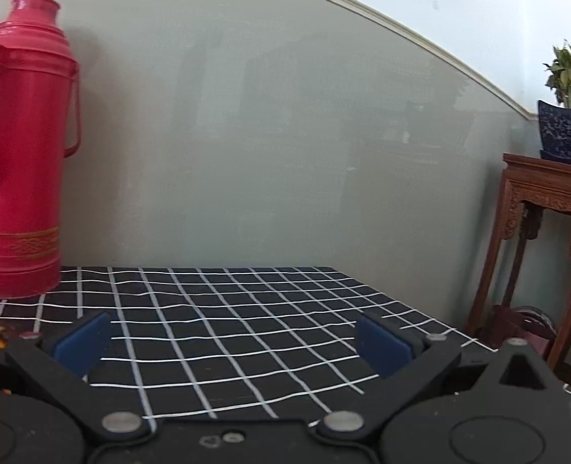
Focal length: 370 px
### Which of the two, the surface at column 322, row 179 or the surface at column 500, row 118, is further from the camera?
surface at column 500, row 118

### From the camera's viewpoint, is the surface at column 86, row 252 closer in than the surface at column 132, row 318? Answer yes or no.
no

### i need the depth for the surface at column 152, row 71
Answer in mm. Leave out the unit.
496

